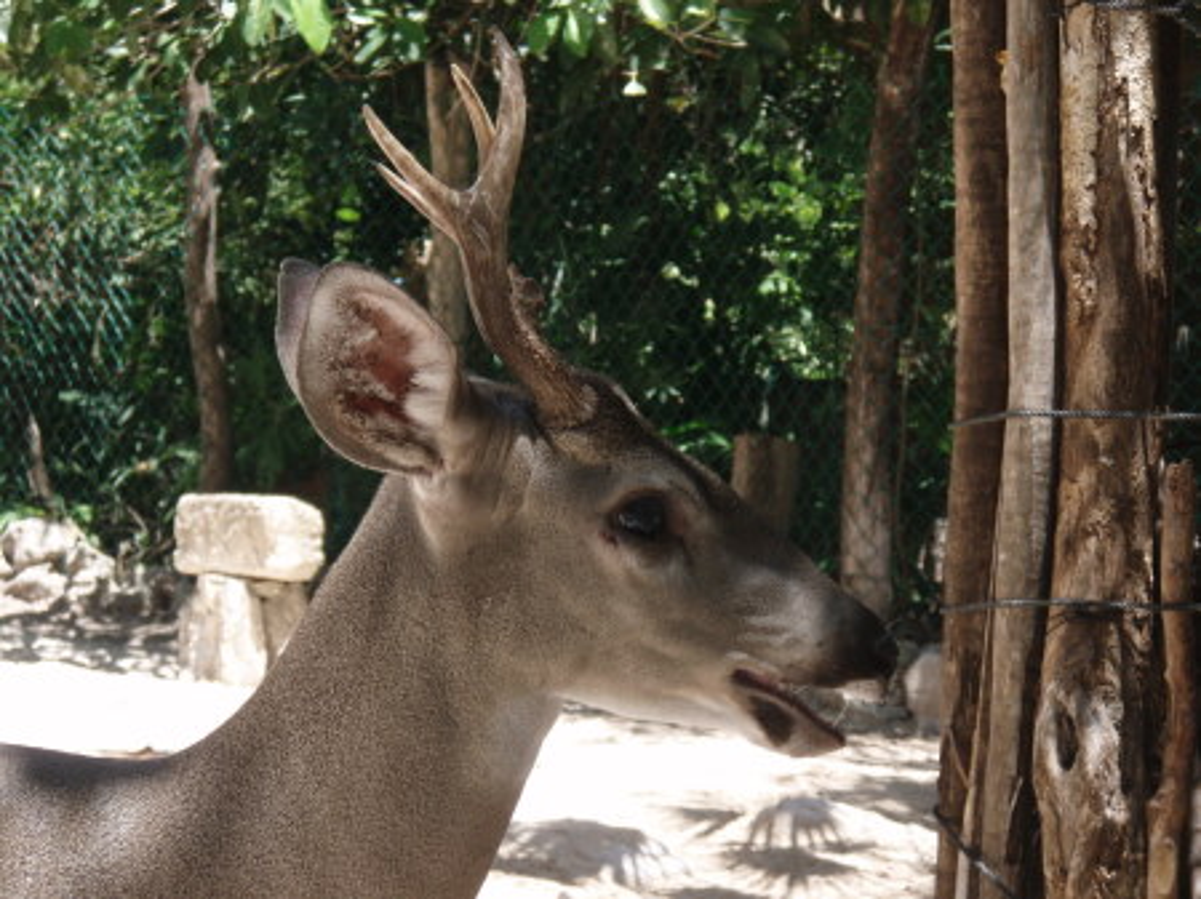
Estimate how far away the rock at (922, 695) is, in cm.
732.4
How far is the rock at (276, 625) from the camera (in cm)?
821.1
